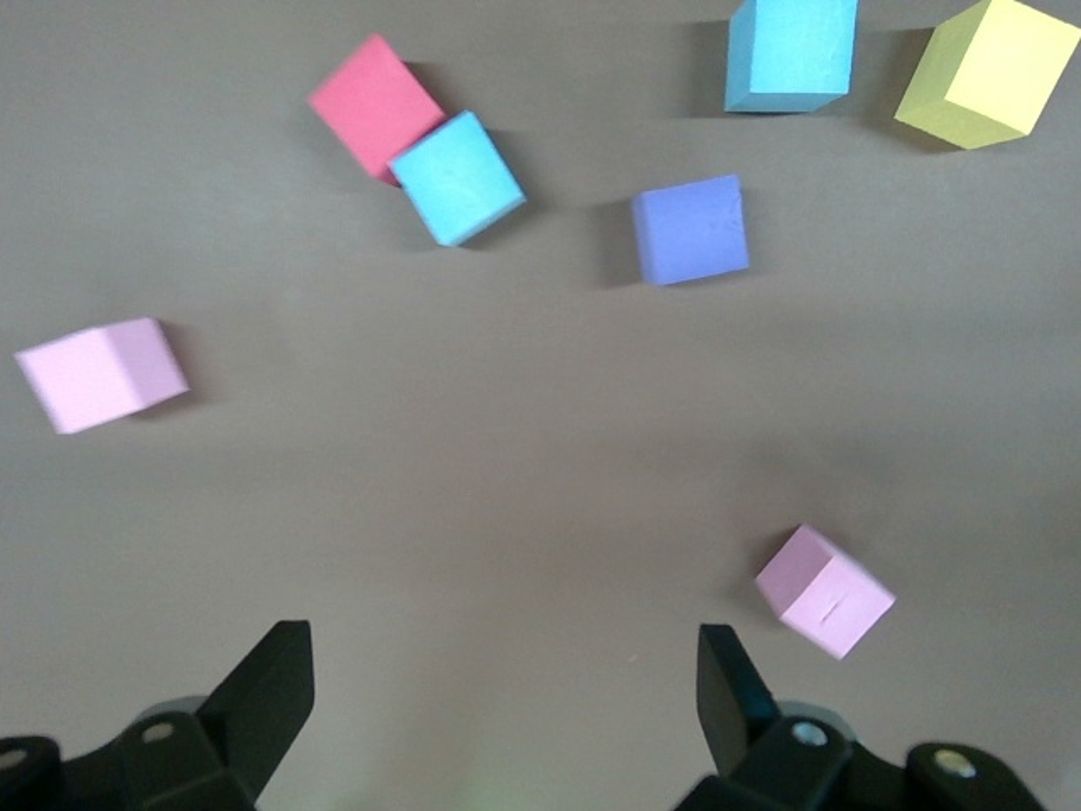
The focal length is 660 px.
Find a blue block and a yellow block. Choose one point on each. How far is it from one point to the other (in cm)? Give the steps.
Blue block: at (789, 46), depth ~ 39.4 cm
Yellow block: at (992, 63), depth ~ 39.5 cm
Offset in the image plane ~ 12.4 cm
Depth offset = 39.5 - 39.4 = 0.1 cm
Distance = sqrt(offset in the image plane**2 + depth offset**2) = sqrt(12.4**2 + 0.1**2) = 12.4 cm
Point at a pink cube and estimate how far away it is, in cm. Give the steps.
Position in the image: (95, 375)
Edges: (86, 330), (117, 417)
Apparent size = sqrt((117 - 86)**2 + (417 - 330)**2) = 92 px
Physical size ~ 6.1 cm
Distance from the camera = focal length * physical size / apparent size = 660 * 6.1 / 92 = 43.8 cm
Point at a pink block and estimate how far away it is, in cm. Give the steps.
Position in the image: (823, 595)
Edges: (793, 627), (851, 559)
Apparent size = sqrt((851 - 793)**2 + (627 - 559)**2) = 89 px
Physical size ~ 6.6 cm
Distance from the camera = focal length * physical size / apparent size = 660 * 6.6 / 89 = 48.9 cm
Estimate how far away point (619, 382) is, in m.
0.503
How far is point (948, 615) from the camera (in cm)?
55.3
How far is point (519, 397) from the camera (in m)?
0.505
